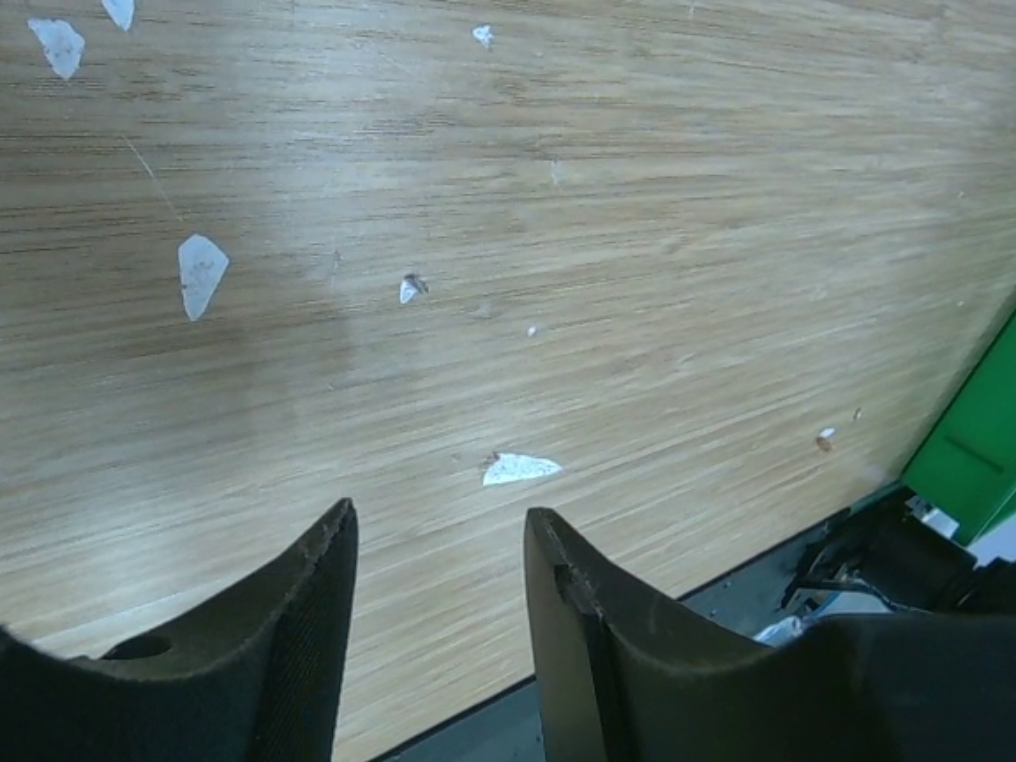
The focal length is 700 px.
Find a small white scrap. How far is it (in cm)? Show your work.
Location: (201, 260)
Endpoints: (203, 237), (203, 313)
Size in the image = 313 - 237 = 76 px
Actual size ≈ 1.5 cm
Distance from the camera = focal length × actual size / size in the image = 700 × 1.5 / 76 = 13.8 cm
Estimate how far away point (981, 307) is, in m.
0.40
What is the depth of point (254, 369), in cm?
14.7
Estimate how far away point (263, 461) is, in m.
0.16
